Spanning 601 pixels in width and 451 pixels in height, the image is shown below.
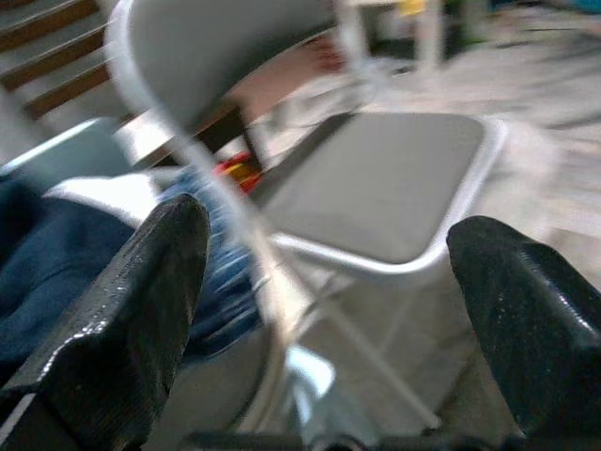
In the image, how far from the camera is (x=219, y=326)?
0.25m

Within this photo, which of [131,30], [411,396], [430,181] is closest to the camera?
[131,30]

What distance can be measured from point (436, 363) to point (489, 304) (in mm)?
807

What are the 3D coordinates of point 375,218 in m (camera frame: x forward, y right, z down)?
(0.544, 0.107, -0.005)

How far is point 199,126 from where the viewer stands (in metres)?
0.54

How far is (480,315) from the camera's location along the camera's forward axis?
0.09 m

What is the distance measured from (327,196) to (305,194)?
42 millimetres

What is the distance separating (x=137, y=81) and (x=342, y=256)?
1.154 feet

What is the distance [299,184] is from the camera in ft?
2.17

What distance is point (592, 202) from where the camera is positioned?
95.3 cm

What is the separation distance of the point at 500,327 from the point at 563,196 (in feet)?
3.67

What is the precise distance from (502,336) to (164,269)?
0.228 feet

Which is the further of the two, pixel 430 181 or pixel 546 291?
pixel 430 181

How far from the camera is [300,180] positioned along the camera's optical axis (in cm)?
67.0

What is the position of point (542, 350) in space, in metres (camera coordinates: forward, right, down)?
(0.066, 0.042, 0.022)

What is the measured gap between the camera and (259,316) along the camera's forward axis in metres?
0.27

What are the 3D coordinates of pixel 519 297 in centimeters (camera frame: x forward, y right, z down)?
(7.2, 4.2, 1.4)

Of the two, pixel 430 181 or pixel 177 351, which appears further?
pixel 430 181

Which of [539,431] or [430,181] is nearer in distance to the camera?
[539,431]

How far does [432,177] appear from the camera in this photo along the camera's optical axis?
22.79 inches

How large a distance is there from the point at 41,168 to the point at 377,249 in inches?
16.92

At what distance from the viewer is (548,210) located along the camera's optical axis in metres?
0.97

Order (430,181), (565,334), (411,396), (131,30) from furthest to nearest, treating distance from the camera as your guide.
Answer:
(411,396), (430,181), (131,30), (565,334)
